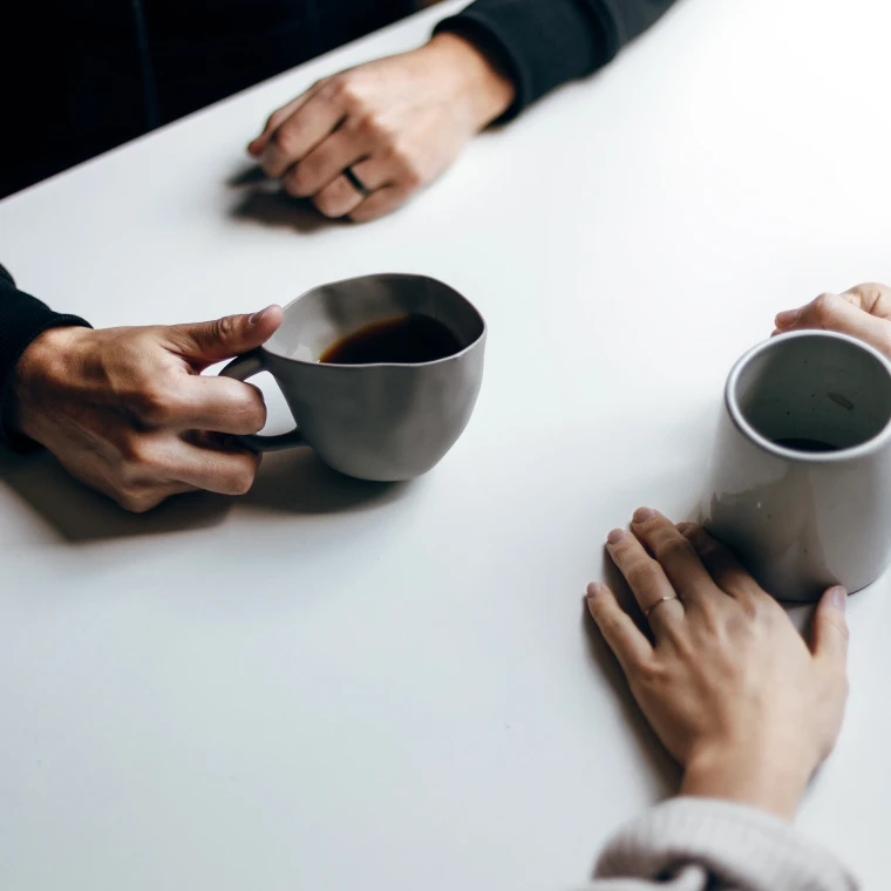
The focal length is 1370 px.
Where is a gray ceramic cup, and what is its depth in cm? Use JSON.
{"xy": [372, 394], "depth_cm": 65.4}
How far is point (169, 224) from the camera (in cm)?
89.4
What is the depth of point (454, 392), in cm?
66.7
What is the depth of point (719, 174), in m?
0.897
